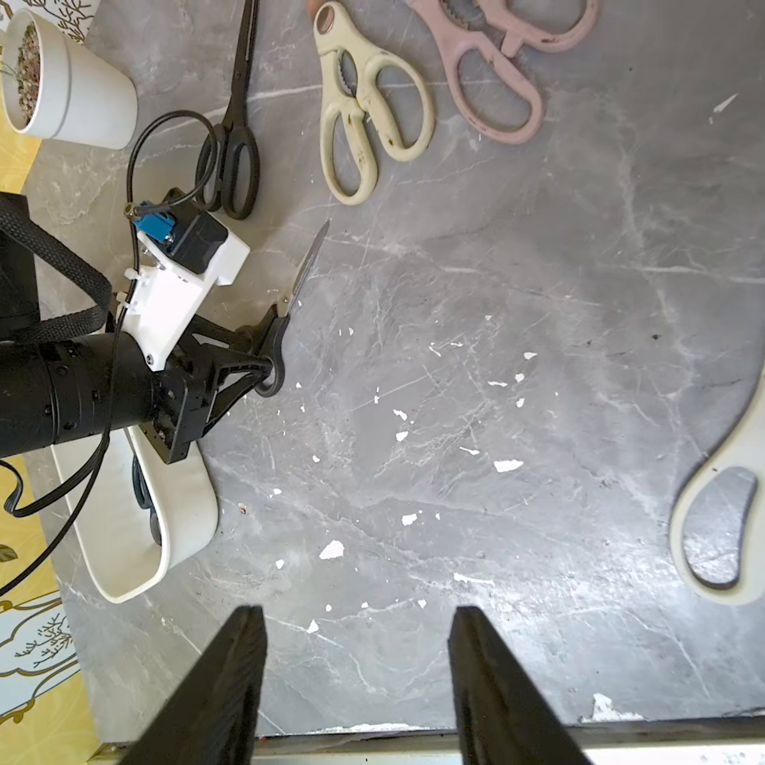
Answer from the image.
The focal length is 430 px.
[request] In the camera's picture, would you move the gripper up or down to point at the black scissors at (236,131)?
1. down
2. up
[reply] 2.
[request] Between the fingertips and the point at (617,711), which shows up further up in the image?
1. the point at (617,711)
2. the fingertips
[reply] 2.
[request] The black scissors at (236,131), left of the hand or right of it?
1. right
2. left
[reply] 2.
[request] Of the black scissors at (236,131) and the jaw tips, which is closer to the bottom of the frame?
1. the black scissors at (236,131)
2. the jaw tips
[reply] 2.
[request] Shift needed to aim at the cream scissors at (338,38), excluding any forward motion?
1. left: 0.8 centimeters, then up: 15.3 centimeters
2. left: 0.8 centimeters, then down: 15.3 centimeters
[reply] 1.
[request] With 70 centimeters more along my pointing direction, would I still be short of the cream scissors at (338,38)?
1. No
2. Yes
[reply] 1.
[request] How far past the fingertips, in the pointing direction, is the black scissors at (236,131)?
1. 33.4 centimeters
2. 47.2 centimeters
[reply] 1.
